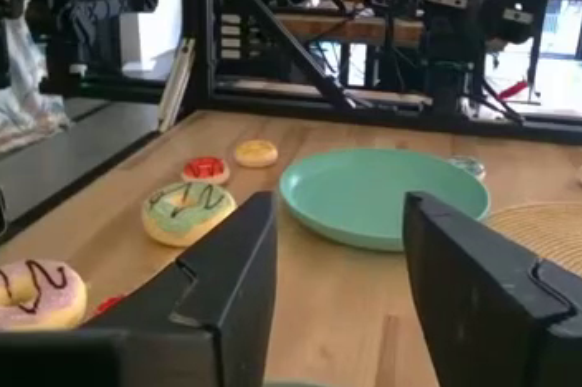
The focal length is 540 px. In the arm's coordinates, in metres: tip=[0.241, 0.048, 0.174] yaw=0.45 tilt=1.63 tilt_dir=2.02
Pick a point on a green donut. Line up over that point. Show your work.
Green donut: pixel (187, 214)
Spot straight below the gripper: below the picture
Offset right in the picture ≈ -0.110 m
Offset up in the picture ≈ 0.321 m
Picture right, in the arm's axes = (cos(yaw), sin(yaw)) = (cos(0.45), sin(0.45)) = (0.900, 0.435)
Picture up, in the arm's axes = (-sin(yaw), cos(yaw)) = (-0.435, 0.900)
Move = offset right · picture right + offset up · picture up = -0.110 · (0.900, 0.435) + 0.321 · (-0.435, 0.900) = (-0.239, 0.241) m
New position = tip + move = (0.241, 0.048) + (-0.239, 0.241) = (0.002, 0.289) m
Length of the move = √((-0.239)² + 0.241²) = 0.339 m
Lined up before moving (within 0.02 m)? 0.339 ≥ 0.02, so no
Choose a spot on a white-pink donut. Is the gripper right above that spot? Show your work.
White-pink donut: pixel (17, 295)
Spot straight below the gripper: below the picture
Offset right in the picture ≈ -0.196 m
Offset up in the picture ≈ 0.199 m
Picture right, in the arm's axes = (cos(yaw), sin(yaw)) = (cos(0.45), sin(0.45)) = (0.900, 0.435)
Picture up, in the arm's axes = (-sin(yaw), cos(yaw)) = (-0.435, 0.900)
Move = offset right · picture right + offset up · picture up = -0.196 · (0.900, 0.435) + 0.199 · (-0.435, 0.900) = (-0.263, 0.094) m
New position = tip + move = (0.241, 0.048) + (-0.263, 0.094) = (-0.022, 0.142) m
Length of the move = √((-0.263)² + 0.094²) = 0.279 m
Lined up (within 0.02 m)? 0.279 ≥ 0.02, so no
